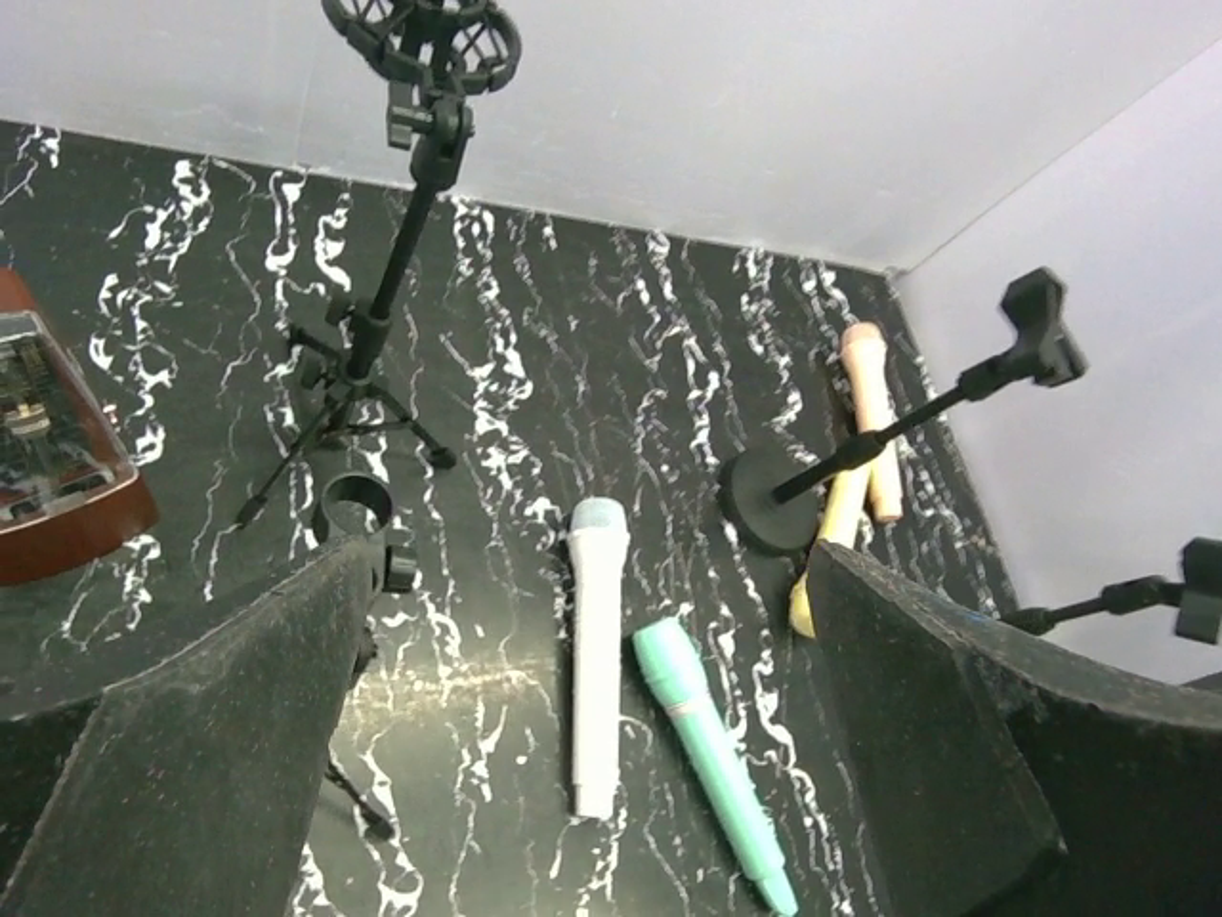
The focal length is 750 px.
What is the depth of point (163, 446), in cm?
50.4
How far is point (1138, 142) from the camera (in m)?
0.775
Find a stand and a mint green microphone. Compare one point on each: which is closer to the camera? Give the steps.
Stand: at (770, 501), depth: about 71.5 cm
Mint green microphone: at (669, 658), depth: about 56.8 cm
Depths: 56.8 < 71.5
Closer to the camera: mint green microphone
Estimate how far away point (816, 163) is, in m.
0.785
